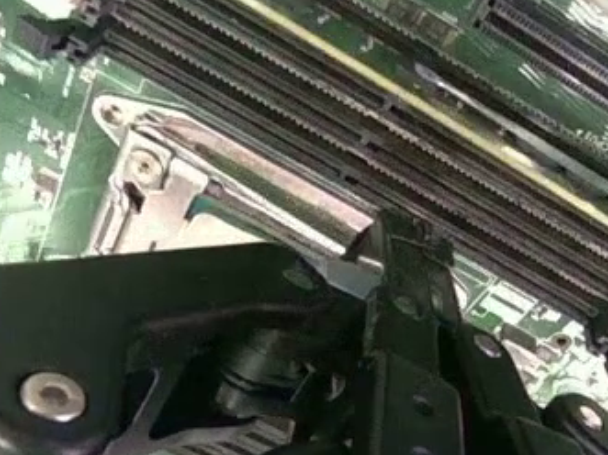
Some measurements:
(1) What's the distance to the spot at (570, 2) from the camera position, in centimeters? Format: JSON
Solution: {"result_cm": 14}
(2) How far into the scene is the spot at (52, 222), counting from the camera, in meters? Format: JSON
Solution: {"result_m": 0.20}
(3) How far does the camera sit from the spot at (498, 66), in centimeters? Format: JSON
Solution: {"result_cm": 15}
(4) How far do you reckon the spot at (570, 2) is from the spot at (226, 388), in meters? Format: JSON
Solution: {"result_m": 0.10}
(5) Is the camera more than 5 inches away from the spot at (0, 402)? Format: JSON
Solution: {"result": false}
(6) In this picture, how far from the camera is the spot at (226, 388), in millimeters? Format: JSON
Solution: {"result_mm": 106}
